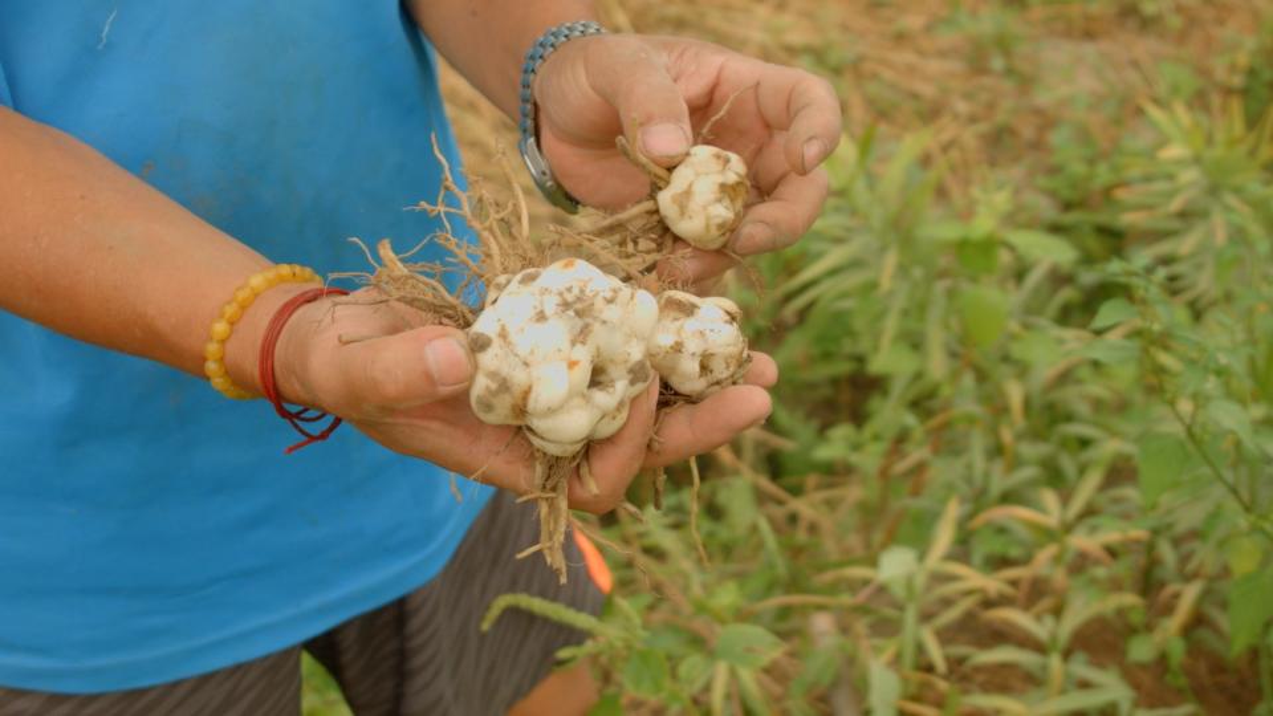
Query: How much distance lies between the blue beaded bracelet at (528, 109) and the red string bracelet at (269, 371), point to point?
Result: 206 mm
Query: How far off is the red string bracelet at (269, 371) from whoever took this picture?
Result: 598 mm
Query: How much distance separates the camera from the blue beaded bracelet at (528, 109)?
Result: 758 mm
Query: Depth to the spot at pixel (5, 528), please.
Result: 685 mm
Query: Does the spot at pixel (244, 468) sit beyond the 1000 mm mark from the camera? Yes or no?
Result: No
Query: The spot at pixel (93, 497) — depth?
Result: 686 mm
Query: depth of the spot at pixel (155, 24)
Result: 655 mm
